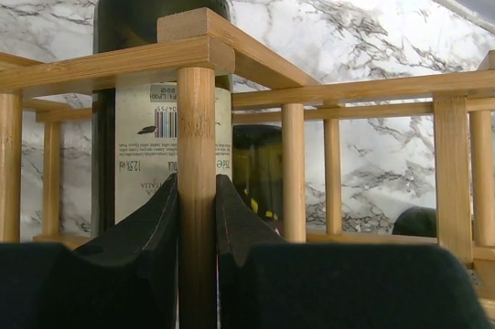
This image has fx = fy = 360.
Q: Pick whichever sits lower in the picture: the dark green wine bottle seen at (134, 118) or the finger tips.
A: the finger tips
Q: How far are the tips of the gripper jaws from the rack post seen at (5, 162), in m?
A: 0.096
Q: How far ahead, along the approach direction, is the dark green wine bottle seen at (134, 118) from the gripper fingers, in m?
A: 0.030
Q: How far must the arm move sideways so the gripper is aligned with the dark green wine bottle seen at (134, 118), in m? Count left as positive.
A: 0.030
